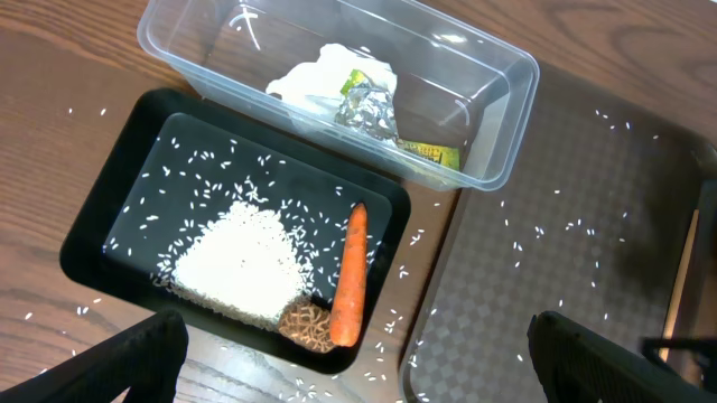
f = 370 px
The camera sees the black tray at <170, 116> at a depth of 363 millimetres.
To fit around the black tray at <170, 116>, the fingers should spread 278 millimetres.
